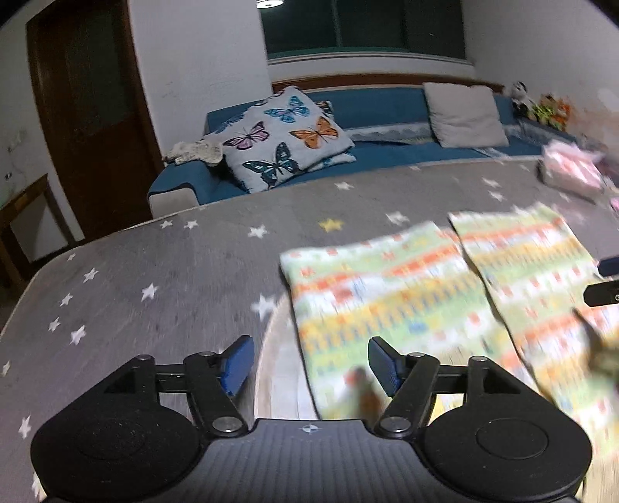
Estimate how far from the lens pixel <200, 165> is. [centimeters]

About 107.8cm

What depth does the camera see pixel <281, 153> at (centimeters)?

About 121.9cm

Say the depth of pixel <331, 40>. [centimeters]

About 181.3cm

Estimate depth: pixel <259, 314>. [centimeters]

About 22.2cm

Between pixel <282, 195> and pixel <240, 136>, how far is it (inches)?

About 40.9in

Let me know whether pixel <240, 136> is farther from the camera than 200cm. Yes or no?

No

